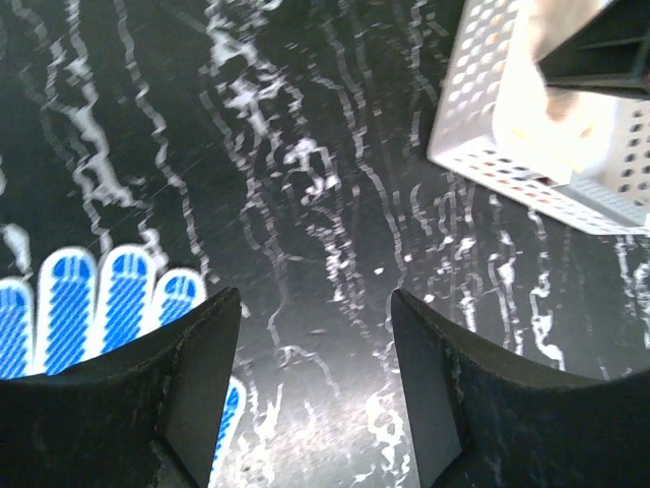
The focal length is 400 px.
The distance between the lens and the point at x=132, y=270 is 238 mm.
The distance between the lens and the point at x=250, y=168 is 266 mm.
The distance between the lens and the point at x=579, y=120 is 307 mm.
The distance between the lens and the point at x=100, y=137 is 237 mm.
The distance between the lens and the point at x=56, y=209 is 228 mm.
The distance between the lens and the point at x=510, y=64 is 240 mm.
